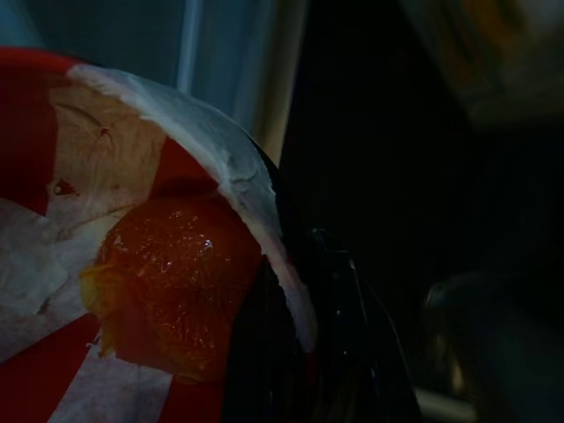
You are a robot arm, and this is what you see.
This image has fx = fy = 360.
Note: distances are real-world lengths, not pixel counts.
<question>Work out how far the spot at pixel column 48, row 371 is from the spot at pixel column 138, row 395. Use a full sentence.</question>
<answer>The spot at pixel column 48, row 371 and the spot at pixel column 138, row 395 sit about 34 millimetres from each other.</answer>
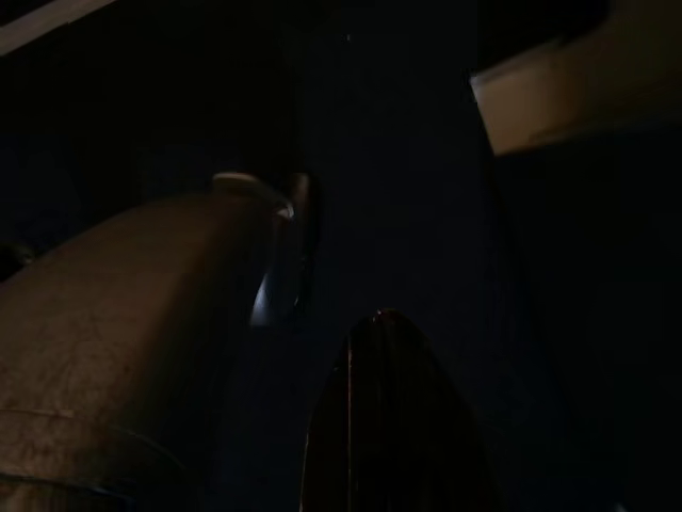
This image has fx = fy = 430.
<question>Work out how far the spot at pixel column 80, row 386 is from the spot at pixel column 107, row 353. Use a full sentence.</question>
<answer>The spot at pixel column 80, row 386 and the spot at pixel column 107, row 353 sit about 9 millimetres from each other.</answer>
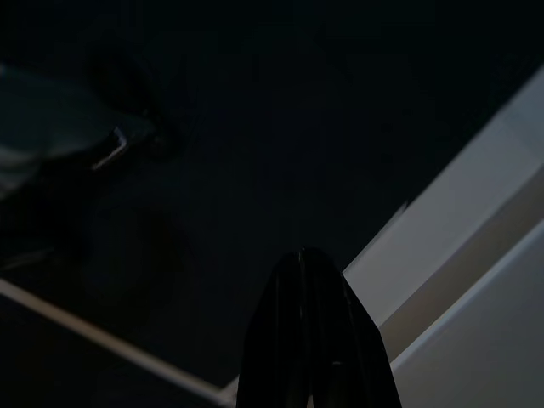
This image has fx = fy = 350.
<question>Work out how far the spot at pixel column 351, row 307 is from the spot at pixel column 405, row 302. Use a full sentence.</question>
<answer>The spot at pixel column 351, row 307 and the spot at pixel column 405, row 302 sit about 686 millimetres from each other.</answer>
